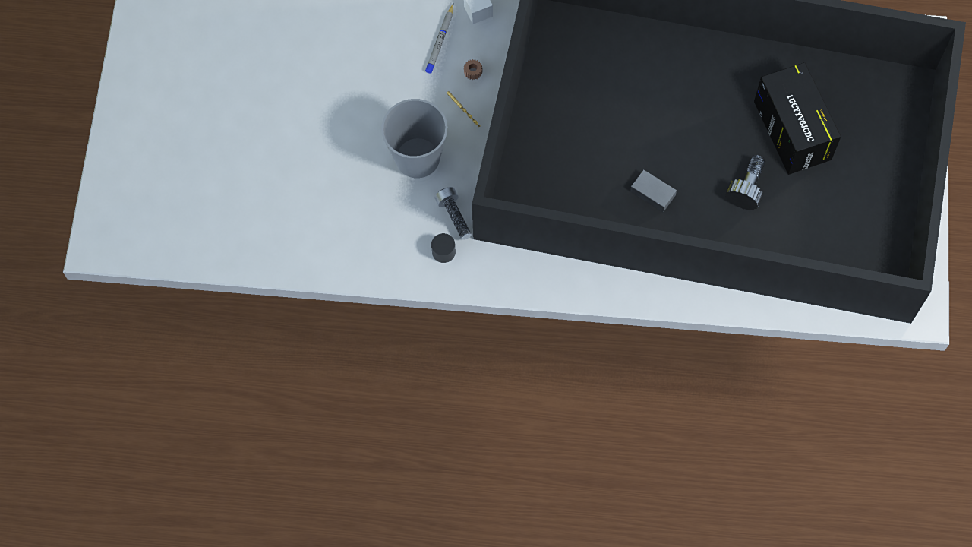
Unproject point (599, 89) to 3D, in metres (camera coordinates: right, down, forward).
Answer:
(0.161, -0.260, 2.477)

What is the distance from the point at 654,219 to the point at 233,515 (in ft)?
3.574

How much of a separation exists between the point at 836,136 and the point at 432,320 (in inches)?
42.06

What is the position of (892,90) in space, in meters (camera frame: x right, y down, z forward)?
(0.574, -0.259, 2.472)

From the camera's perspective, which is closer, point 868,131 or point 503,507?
point 868,131

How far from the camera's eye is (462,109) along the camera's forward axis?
246.7 cm

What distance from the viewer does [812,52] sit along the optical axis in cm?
249.5

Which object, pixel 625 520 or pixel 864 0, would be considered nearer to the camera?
pixel 625 520

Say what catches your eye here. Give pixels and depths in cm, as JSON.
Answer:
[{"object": "cap", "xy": [443, 248], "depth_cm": 236.3}, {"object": "pen", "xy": [440, 40], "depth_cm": 250.1}]

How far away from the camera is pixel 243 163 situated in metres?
2.443

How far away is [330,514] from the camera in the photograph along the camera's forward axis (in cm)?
309.1

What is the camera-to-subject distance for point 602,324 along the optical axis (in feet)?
10.557

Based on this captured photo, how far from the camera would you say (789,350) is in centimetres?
319.5

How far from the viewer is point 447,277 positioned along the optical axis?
7.799 ft

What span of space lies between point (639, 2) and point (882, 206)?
1.458ft

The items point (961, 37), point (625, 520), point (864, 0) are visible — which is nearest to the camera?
point (961, 37)

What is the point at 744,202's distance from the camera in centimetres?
238.7

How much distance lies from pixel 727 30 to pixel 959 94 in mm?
1048
